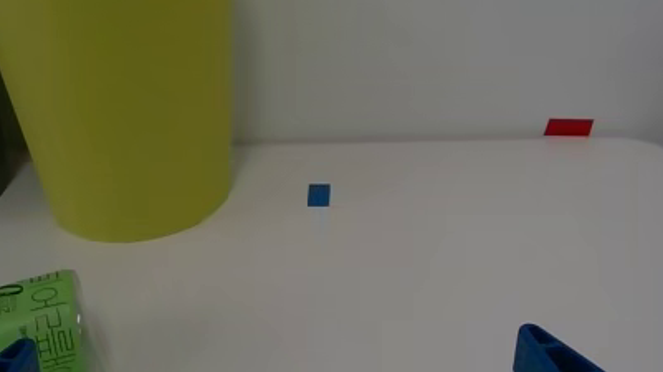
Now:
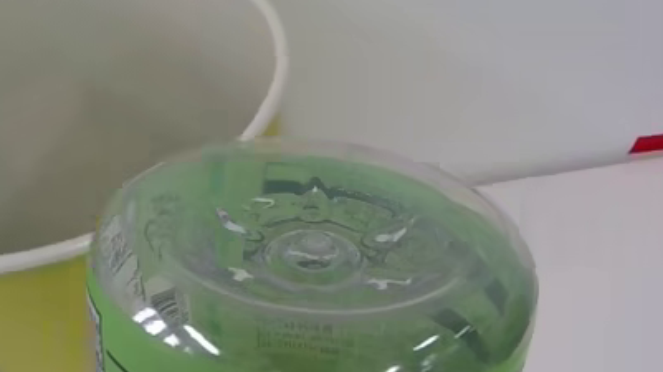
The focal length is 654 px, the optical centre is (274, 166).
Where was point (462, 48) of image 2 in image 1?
[391, 9]
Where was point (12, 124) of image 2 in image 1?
hidden
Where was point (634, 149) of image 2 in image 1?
[547, 130]
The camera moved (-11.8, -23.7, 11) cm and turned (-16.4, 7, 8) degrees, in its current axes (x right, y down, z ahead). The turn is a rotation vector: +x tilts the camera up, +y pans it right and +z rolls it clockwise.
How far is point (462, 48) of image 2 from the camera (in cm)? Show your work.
Same point in image 1: (391, 9)
Lens distortion: small
With the camera's turn undone = (391, 9) rotated by (16.4, -7, -8) degrees = (279, -217)
Shift in y = -217 - 48 = -265 px
Pixels from centre = -217 - 166 = -383 px
Depth = (focal length × move down - pixels from centre × move ahead) / shift = (654 × (-23.7) - (-383) × 11) / (-265) = (-15499.8 - (-4213)) / (-265) = -11286.8 / (-265) = 42.6 cm
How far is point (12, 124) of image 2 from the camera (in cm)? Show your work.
Same point in image 1: hidden, so can't triangulate
Estimated depth ≈ 38.1 cm
